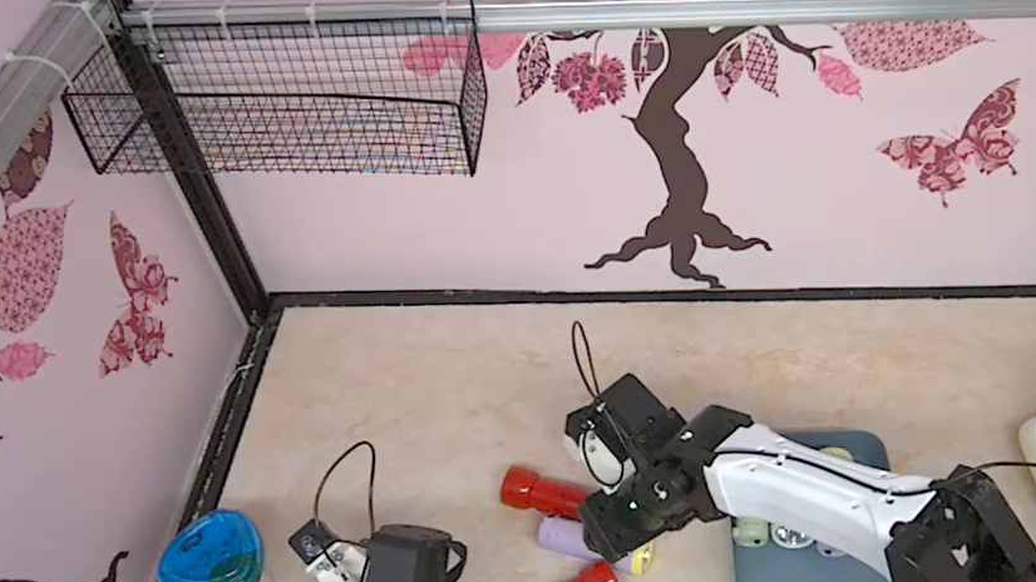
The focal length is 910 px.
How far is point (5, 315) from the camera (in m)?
0.80
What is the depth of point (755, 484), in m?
0.68
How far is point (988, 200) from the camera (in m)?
1.18
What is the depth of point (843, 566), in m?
0.96
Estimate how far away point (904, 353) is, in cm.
117.5
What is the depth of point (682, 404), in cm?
112.2
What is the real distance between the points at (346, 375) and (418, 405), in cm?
11.0
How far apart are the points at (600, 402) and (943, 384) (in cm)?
54.5
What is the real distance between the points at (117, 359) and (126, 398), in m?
0.04
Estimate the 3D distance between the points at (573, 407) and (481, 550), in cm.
21.5
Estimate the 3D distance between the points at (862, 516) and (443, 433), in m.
0.63
